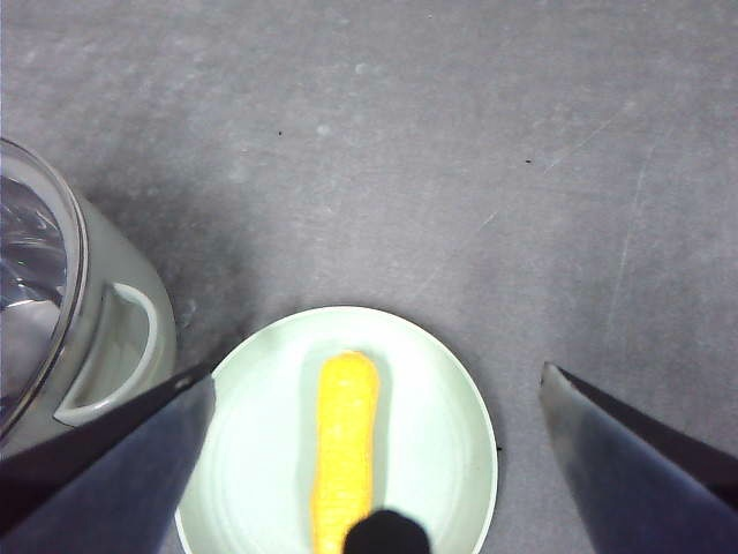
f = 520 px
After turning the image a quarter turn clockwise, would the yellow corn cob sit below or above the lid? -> Below.
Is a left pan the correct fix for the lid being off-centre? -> Yes.
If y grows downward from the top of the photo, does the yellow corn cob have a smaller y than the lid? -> No.
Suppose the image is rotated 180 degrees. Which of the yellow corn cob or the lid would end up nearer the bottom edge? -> The lid.
